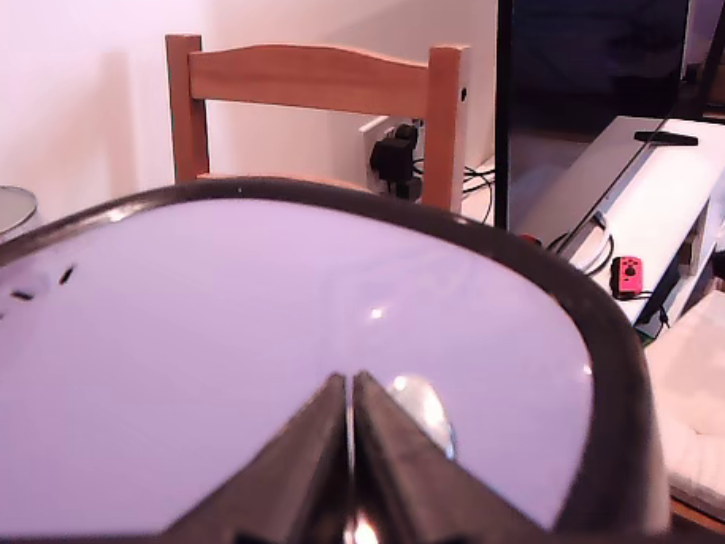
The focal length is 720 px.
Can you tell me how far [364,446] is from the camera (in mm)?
110

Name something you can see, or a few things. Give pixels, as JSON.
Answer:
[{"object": "shiny lid", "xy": [172, 341]}, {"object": "round metal button", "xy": [422, 411]}]

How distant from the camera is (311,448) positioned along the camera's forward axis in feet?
0.34

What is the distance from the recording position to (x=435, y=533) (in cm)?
8.0

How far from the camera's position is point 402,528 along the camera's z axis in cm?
8.6

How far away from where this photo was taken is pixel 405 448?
102 millimetres
